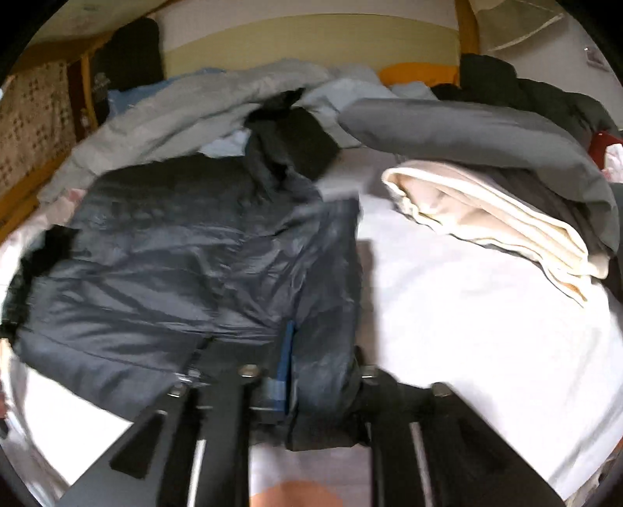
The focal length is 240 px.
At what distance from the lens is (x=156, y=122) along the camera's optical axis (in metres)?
0.523

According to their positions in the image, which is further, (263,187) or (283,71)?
(283,71)

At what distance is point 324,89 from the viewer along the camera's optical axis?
513 mm

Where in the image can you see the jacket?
[155, 280]

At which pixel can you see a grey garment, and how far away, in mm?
(467, 128), 142 mm

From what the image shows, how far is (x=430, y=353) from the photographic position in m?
0.133

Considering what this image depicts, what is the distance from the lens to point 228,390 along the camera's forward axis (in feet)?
0.230

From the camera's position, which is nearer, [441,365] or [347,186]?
[441,365]

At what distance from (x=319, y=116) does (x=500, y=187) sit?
1.484 feet

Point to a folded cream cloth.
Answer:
(487,217)

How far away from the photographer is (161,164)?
0.404m

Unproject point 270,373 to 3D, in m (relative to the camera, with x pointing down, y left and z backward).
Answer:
(0.042, 0.016, -0.086)

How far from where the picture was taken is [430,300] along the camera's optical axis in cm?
16.4

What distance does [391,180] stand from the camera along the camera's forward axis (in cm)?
23.3

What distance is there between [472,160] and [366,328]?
16.4 cm

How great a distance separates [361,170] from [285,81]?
1.491ft

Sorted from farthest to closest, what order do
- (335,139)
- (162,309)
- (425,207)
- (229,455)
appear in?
(335,139)
(425,207)
(162,309)
(229,455)

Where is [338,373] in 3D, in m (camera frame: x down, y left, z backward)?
(0.043, -0.011, -0.086)

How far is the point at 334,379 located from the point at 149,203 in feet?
1.227

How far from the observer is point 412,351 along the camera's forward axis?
0.137m
